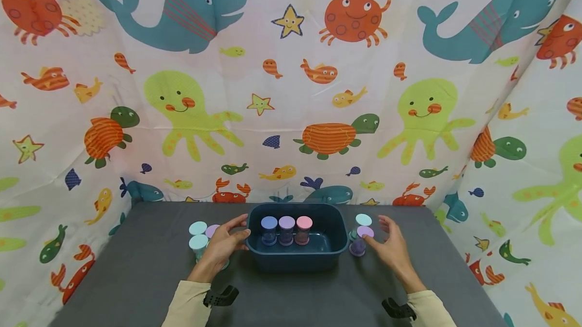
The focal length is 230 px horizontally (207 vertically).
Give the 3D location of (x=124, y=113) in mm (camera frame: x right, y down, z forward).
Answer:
(-422, -142, 596)

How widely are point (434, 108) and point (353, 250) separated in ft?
1.552

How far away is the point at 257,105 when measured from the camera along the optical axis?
574mm

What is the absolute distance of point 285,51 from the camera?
494 millimetres

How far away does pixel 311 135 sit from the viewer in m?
0.636

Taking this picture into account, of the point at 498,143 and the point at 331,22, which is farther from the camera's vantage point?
the point at 498,143

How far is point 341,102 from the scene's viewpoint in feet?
1.872

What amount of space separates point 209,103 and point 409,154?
57.5 centimetres

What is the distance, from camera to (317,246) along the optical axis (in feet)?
2.259

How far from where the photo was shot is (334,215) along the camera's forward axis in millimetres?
691

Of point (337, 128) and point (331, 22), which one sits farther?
point (337, 128)

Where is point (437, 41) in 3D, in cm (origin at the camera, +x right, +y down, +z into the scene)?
(30.7, -28.6, 49.3)

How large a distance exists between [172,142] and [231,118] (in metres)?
0.195

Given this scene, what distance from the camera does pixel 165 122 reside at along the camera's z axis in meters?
0.610

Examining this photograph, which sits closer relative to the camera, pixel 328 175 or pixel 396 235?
pixel 396 235

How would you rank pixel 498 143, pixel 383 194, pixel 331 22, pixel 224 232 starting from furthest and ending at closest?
pixel 383 194 → pixel 498 143 → pixel 224 232 → pixel 331 22

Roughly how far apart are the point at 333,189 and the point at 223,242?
1.369ft

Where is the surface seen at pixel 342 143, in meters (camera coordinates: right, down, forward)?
(0.143, -0.063, 0.652)

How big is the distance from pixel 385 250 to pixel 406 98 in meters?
0.404

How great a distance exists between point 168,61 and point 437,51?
0.583 metres

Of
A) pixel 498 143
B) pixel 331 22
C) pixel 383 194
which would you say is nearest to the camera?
pixel 331 22

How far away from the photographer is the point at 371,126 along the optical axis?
61.5cm

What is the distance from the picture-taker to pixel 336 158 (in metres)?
0.686
